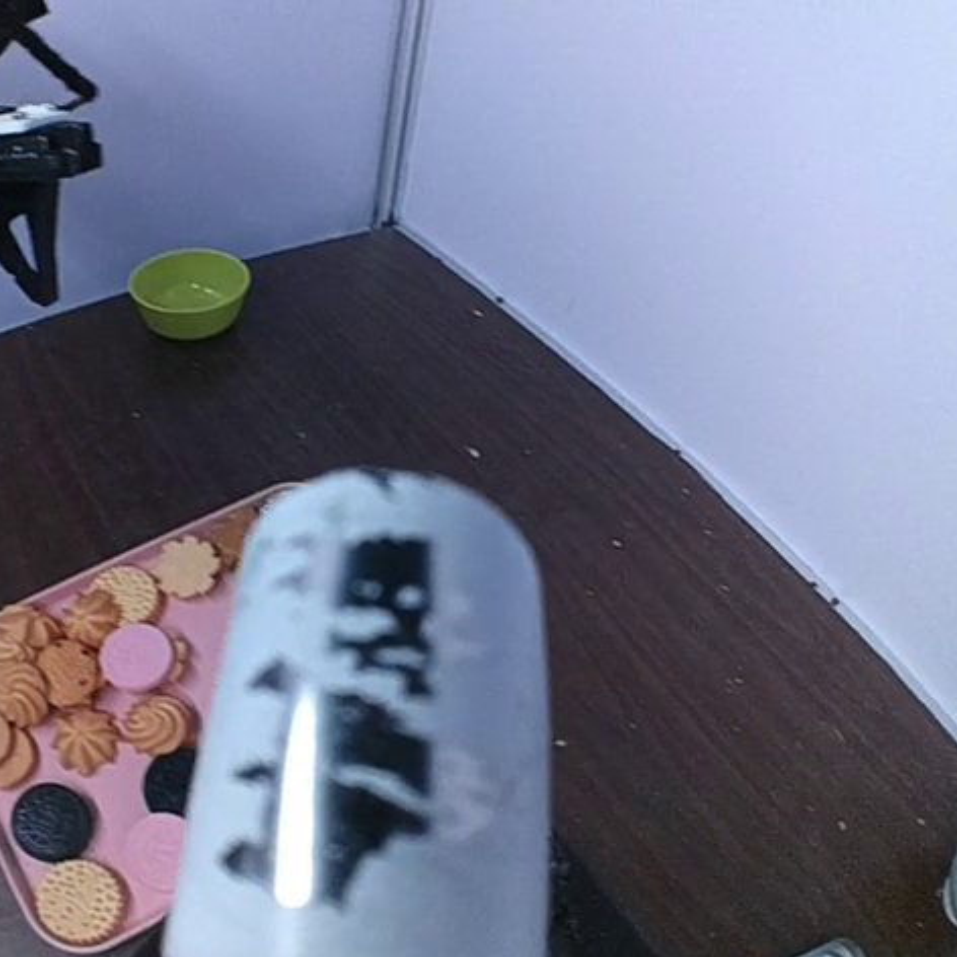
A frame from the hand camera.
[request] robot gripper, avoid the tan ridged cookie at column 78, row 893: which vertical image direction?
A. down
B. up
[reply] B
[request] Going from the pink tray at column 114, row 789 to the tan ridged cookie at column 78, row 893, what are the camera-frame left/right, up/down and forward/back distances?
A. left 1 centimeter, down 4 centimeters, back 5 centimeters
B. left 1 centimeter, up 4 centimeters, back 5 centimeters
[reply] A
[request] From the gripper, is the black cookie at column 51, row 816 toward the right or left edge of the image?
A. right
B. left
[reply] B
